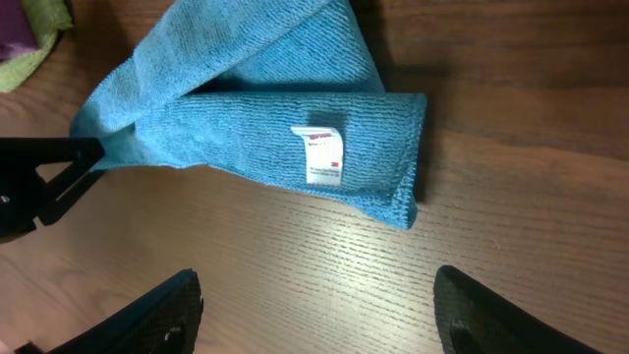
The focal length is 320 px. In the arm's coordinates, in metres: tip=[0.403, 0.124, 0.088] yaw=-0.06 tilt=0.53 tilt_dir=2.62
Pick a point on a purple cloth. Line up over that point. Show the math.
Purple cloth: pixel (18, 43)
Where the gripper would land: (374, 225)
Error right in the picture ≈ -0.328 m
Error up in the picture ≈ 0.110 m
Picture right, in the arm's axes = (cos(yaw), sin(yaw)) = (cos(-0.06), sin(-0.06)) = (0.998, -0.060)
Picture up, in the arm's axes = (-sin(yaw), cos(yaw)) = (0.060, 0.998)
Move = error right · picture right + error up · picture up = -0.328 · (0.998, -0.060) + 0.110 · (0.060, 0.998) = (-0.321, 0.129) m
Goal = tip + move = (0.403, 0.124) + (-0.321, 0.129) = (0.082, 0.253) m
Length of the move = √((-0.321)² + 0.129²) = 0.346 m
Lined up before moving (within 0.02 m)? 0.346 ≥ 0.02, so no
